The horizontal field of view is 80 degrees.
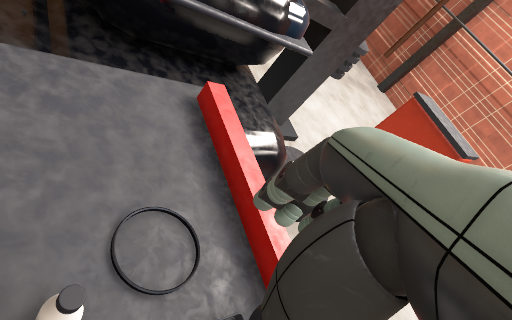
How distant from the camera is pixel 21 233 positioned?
47.9 cm

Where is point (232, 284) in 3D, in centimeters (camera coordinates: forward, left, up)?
(63.9, 4.9, -25.8)

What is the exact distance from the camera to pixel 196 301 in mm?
575

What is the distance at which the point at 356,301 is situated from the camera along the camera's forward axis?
86mm

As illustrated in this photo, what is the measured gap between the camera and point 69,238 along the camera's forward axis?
1.684 feet

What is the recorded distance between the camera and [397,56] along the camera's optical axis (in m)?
5.350

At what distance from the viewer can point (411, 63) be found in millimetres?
5024

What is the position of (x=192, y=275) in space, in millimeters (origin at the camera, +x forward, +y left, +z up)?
(588, 121, -221)

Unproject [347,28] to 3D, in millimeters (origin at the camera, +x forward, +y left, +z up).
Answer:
(1933, -575, 826)

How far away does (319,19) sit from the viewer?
177.2cm

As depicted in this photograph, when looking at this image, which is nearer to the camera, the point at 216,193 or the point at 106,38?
the point at 216,193

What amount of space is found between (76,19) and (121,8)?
0.218 metres

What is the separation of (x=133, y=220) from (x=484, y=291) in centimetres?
61.3

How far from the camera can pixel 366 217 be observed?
89 mm

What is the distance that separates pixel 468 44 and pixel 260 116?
473.2 centimetres

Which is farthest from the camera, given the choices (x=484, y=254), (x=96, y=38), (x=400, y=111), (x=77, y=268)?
(x=400, y=111)

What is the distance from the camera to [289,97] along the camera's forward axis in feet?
7.683

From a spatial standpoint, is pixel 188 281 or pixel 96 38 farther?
pixel 96 38

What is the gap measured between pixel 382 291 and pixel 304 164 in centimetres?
9.6

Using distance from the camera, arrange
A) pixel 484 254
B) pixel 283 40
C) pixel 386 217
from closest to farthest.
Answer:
pixel 484 254 → pixel 386 217 → pixel 283 40

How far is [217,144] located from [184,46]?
0.527 meters

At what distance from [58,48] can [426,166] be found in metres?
1.135
